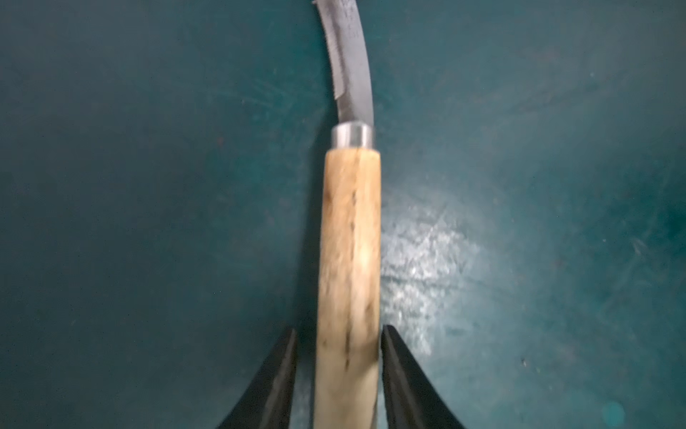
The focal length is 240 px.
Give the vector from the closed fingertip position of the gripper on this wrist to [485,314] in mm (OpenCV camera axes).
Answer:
(63, -7, 9)

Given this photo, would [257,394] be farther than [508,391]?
No

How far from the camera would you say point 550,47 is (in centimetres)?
10.4

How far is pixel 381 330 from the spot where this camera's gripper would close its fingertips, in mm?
18

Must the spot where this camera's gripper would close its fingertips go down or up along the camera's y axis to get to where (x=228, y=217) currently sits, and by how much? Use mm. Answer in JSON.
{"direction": "up", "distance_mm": 47}

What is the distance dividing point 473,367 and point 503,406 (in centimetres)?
2.3

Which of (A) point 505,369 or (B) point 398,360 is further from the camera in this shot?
(A) point 505,369

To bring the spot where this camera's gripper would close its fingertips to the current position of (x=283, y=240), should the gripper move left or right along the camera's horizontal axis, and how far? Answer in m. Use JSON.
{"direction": "left", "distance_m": 0.023}

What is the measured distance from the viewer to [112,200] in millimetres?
91

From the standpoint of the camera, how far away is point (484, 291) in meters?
0.104

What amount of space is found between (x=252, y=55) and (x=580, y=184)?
0.149 meters

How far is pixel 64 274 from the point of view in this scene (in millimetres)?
90

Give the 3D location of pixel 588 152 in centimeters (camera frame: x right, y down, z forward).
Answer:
(11.0, -2.3, 10.6)

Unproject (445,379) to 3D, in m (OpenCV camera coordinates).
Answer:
(0.045, 0.069, 0.104)

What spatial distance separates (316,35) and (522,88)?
0.090 metres

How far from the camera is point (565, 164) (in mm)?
106

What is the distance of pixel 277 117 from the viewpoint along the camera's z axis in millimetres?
95

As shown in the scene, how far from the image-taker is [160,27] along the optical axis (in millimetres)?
91

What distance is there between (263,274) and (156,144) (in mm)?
62

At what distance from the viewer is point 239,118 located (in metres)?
0.094

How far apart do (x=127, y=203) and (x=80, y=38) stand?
0.059 meters

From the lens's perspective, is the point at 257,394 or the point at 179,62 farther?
the point at 179,62

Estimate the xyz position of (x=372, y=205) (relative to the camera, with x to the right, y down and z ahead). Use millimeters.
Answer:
(11, -1, 83)

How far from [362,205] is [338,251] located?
0.65 inches

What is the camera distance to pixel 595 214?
0.107 m
